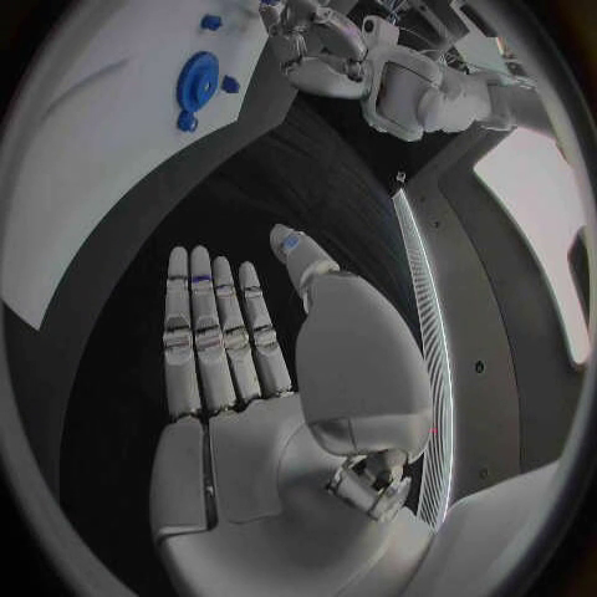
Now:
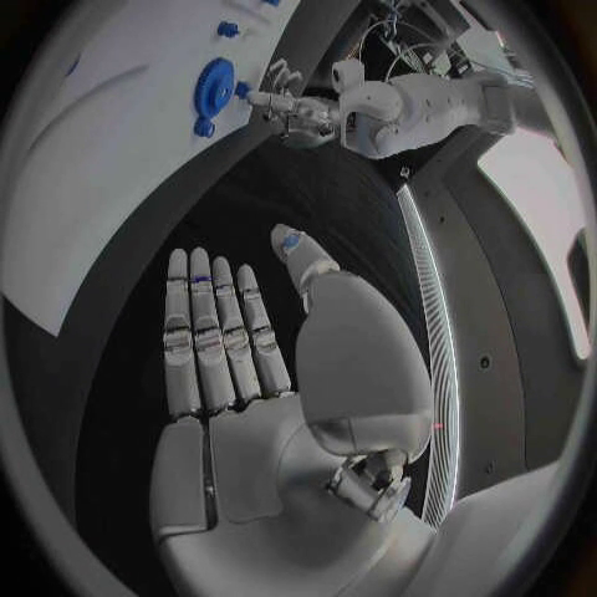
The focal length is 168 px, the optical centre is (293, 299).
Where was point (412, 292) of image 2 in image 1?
[406, 297]
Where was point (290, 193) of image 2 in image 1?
[284, 194]
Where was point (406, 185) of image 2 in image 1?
[401, 190]
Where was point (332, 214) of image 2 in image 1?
[326, 216]
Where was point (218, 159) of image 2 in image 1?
[205, 156]
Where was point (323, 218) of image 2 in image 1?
[317, 220]
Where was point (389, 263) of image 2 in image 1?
[384, 266]
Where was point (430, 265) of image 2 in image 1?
[425, 270]
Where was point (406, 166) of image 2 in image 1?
[402, 170]
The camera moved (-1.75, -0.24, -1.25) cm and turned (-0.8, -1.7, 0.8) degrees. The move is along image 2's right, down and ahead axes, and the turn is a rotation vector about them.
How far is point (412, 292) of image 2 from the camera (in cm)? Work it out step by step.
In image 1: (406, 297)
Lens distortion: too large to triangulate
Depth by eye ≈ 127.6 cm
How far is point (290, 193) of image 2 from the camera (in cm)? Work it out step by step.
In image 1: (284, 194)
Lens distortion: too large to triangulate
Depth by eye ≈ 89.2 cm
